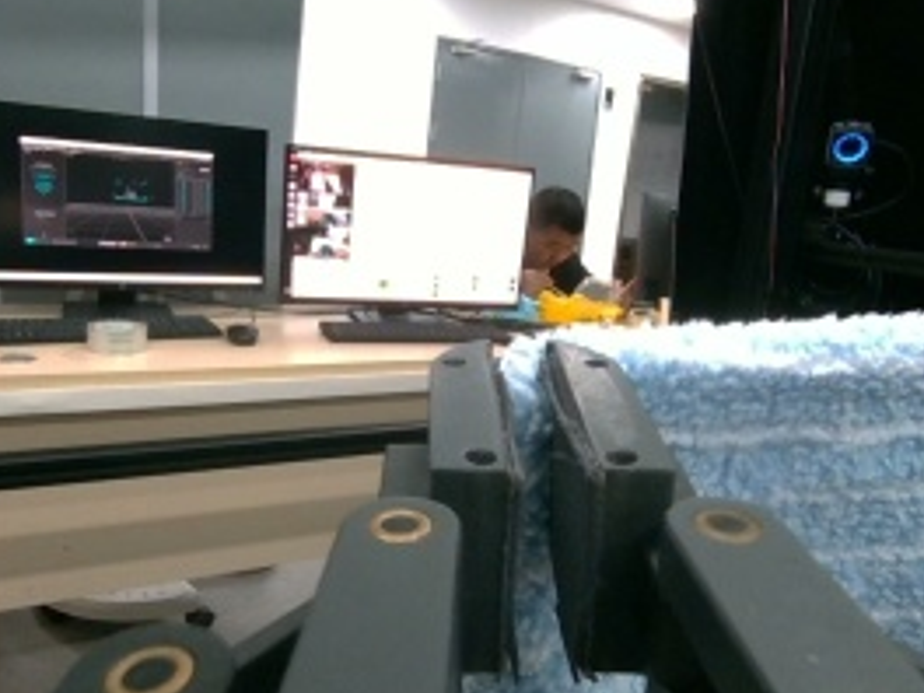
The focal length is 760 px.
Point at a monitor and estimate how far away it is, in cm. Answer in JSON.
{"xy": [400, 229], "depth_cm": 179.4}
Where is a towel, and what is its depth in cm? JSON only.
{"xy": [820, 414], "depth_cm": 13.3}
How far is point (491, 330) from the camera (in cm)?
180.9
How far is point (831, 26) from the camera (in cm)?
136.7
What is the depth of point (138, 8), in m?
1.73
